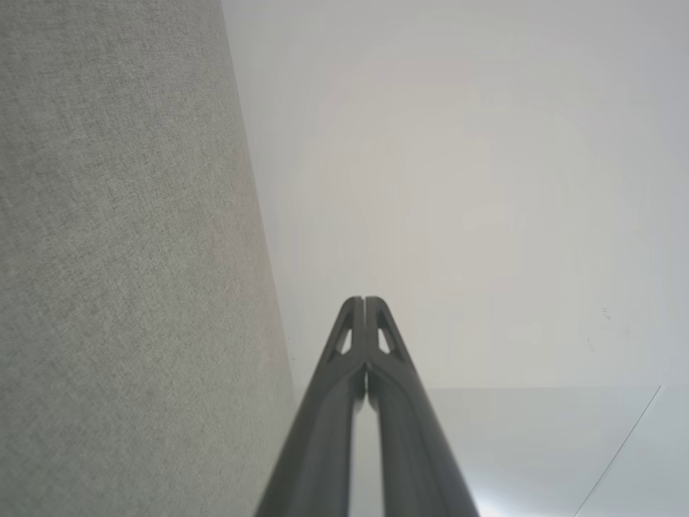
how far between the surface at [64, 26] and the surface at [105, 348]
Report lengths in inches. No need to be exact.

6 in

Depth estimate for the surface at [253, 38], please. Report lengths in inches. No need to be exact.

Somewhere near 18 in.

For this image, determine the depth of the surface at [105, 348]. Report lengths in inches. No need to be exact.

I'd estimate 7 in.

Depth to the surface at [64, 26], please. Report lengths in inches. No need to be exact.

The depth is 6 in.

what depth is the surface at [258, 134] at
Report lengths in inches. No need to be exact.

20 in, roughly.

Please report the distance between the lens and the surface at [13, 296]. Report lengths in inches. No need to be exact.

I'd estimate 5 in.

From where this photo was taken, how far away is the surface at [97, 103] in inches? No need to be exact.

7 in or so.

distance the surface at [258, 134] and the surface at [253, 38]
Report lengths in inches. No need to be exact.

Just about 5 in.

